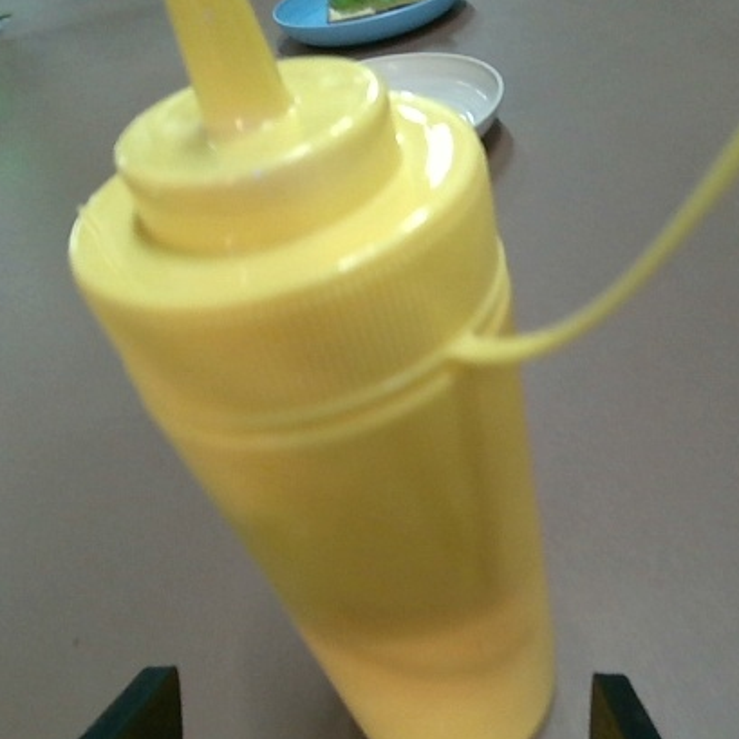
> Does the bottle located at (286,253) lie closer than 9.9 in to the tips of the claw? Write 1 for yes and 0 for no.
1
